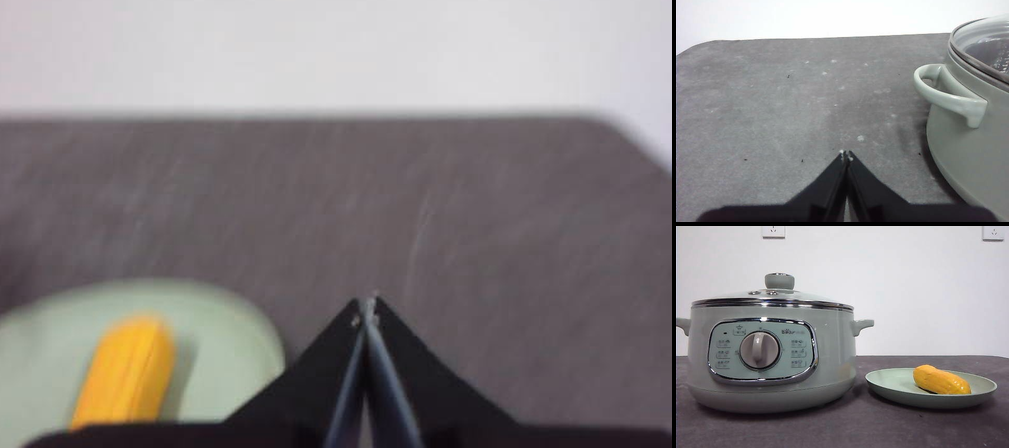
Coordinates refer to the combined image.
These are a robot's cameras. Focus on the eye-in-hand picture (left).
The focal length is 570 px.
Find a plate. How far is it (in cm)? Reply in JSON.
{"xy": [223, 338], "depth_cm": 36.5}
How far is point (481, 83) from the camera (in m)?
0.797
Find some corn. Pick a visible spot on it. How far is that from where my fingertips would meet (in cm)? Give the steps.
Where the fingertips would meet: pixel (366, 312), depth ~ 13.4 cm
Corn: pixel (129, 373), depth ~ 29.7 cm
Ahead = object depth - fingertip depth = 29.7 - 13.4 = 16.3 cm
Right of the fingertips ~ -12.2 cm
Down from the fingertips ~ 6.3 cm
Total distance = sqrt(ahead**2 + right**2 + down**2) = sqrt(16.3**2 + (-12.2)**2 + 6.3**2) = 21.3 cm
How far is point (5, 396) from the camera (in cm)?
32.8
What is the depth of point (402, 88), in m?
0.802
